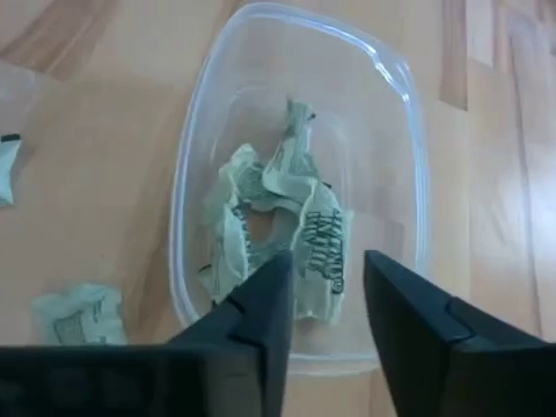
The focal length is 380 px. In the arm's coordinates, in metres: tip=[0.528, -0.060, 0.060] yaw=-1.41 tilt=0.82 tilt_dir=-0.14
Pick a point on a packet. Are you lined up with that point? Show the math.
Packet: at (321, 250)
Going straight down, the gripper lands at: (278, 305)
Gap right in the picture ≈ 0.009 m
Gap up in the picture ≈ 0.018 m
Picture right, in the arm's axes = (cos(yaw), sin(yaw)) = (cos(-1.41), sin(-1.41)) = (0.160, -0.987)
Picture up, in the arm's axes = (-sin(yaw), cos(yaw)) = (0.987, 0.160)
Move = gap right · picture right + gap up · picture up = 0.009 · (0.160, -0.987) + 0.018 · (0.987, 0.160) = (0.019, -0.006) m
Target = tip + move = (0.528, -0.060) + (0.019, -0.006) = (0.547, -0.066) m
Length of the move = √(0.019² + (-0.006)²) = 0.01992 m
Lined up (within 0.02 m)? 0.01992 < 0.02, so yes
